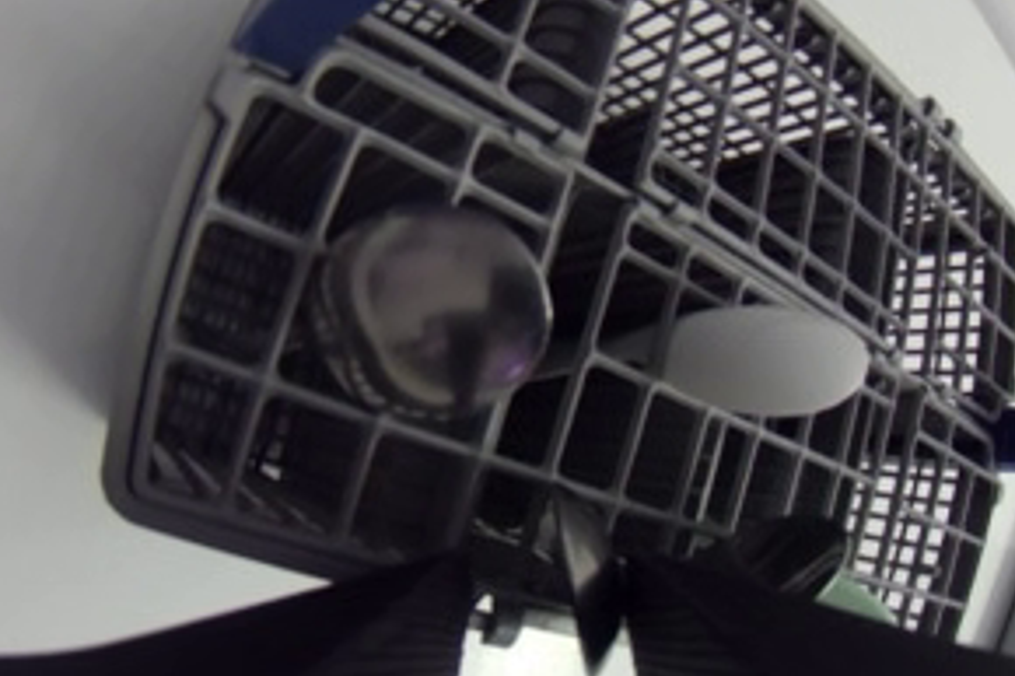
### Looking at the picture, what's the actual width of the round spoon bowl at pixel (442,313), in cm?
3.1

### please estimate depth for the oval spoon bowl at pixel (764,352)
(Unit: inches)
4.9

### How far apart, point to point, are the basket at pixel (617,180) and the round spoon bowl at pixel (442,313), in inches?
1.9

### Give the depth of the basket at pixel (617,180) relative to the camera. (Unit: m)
0.133

